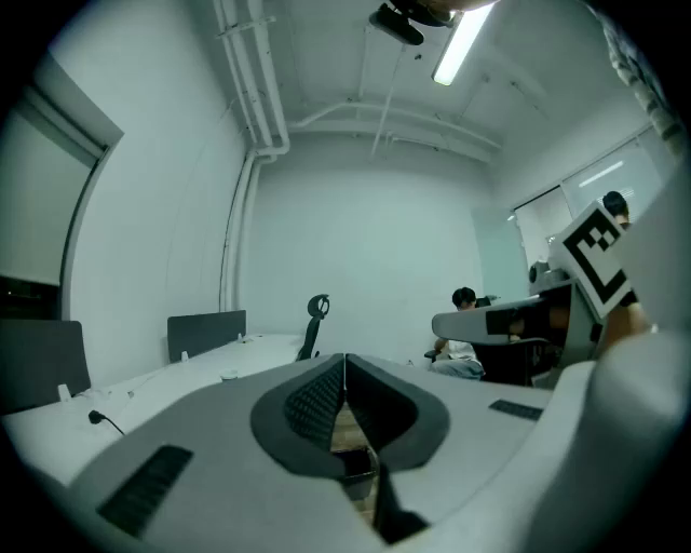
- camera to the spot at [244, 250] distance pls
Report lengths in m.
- 1.5 m
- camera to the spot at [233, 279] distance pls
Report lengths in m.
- 1.4 m
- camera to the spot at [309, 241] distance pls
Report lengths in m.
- 1.7 m
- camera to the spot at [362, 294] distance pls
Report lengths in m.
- 1.7 m
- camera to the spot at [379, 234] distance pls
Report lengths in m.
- 1.8 m
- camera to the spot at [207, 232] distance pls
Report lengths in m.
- 1.0 m
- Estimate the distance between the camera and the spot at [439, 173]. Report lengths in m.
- 2.1 m
